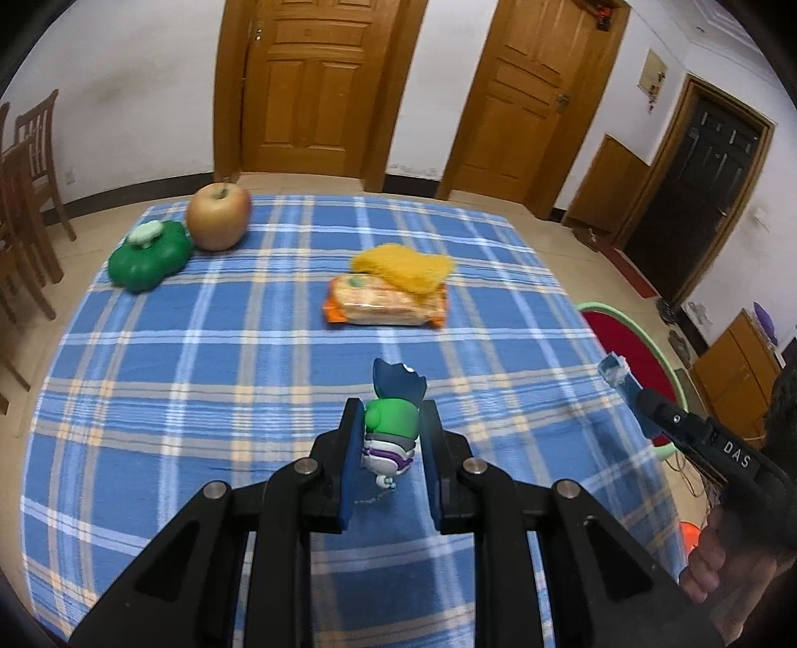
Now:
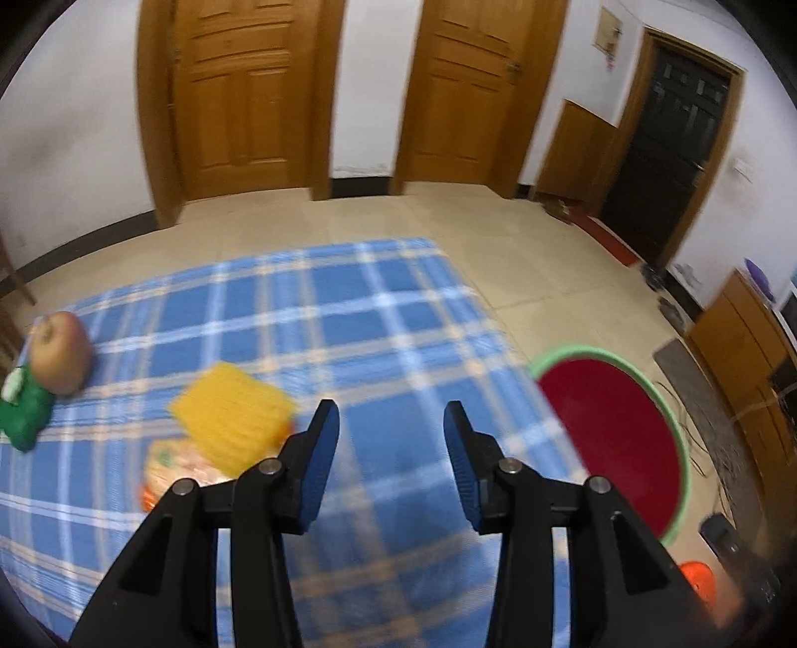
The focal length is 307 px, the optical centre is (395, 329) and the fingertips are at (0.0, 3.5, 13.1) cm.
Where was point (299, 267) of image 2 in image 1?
[420, 212]
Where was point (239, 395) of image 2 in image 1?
[413, 256]
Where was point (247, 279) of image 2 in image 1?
[383, 210]
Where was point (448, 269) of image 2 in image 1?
[518, 237]
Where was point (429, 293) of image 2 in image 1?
[507, 245]
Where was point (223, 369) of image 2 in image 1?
[393, 245]
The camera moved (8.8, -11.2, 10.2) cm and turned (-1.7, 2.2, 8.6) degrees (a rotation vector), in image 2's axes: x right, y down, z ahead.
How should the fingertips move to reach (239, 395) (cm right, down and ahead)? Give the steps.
In image 1: (413, 256)
Lens distortion: too large to triangulate
Depth by eye ≈ 16.0 cm
Right of the camera ≈ -9.1 cm
Down from the camera ≈ 3.8 cm
Offset = (right, down, depth) - fingertips = (-9.1, 3.8, 16.0) - (0.0, 3.5, 13.1) = (-9.1, 0.3, 2.9) cm
Would the fingertips close on that exact spot? no
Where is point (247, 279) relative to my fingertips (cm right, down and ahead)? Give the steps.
In image 1: (383, 210)
Lens distortion: too large to triangulate
Depth by eye ≈ 26.8 cm
Right of the camera ≈ -14.1 cm
Down from the camera ≈ -4.8 cm
Offset = (right, down, depth) - fingertips = (-14.1, -4.8, 26.8) - (0.0, 3.5, 13.1) = (-14.1, -8.3, 13.7) cm
Would the fingertips close on that exact spot? no
